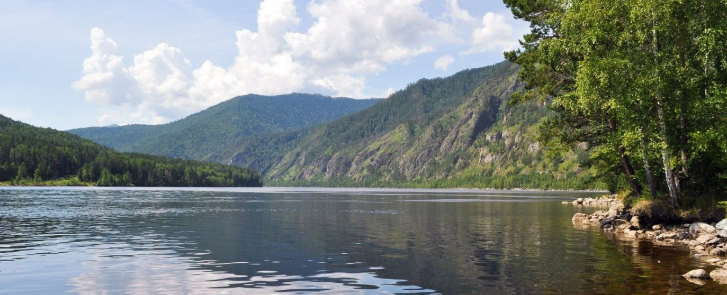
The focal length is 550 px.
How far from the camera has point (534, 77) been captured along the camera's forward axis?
58552 millimetres

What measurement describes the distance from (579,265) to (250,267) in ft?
58.3

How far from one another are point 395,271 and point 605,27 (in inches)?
1120

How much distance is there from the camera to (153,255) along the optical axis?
111 ft

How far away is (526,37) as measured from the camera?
58159mm

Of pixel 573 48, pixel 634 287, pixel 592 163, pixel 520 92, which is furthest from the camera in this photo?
pixel 592 163

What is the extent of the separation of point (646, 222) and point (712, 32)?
19.0m

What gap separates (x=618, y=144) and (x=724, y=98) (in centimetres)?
1021

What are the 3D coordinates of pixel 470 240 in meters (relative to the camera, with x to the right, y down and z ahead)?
(8.41, 7.35, 43.48)

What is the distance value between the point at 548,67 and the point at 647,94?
1636 cm

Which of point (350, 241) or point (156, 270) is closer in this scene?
point (156, 270)

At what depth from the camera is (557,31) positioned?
2177 inches

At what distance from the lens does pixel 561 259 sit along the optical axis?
32587mm

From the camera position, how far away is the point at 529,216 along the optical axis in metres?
76.3

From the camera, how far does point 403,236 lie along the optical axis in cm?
4735

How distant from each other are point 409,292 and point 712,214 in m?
33.5

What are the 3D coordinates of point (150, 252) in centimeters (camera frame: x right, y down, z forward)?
(-1362, 672, 3543)

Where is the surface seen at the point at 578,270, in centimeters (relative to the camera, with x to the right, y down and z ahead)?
(1100, 633, 2825)

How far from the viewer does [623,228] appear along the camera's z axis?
52.5 meters

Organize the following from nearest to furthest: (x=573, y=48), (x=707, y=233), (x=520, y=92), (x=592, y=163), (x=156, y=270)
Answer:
(x=156, y=270) → (x=707, y=233) → (x=573, y=48) → (x=520, y=92) → (x=592, y=163)

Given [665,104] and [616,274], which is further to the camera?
[665,104]

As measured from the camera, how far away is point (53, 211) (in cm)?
7613
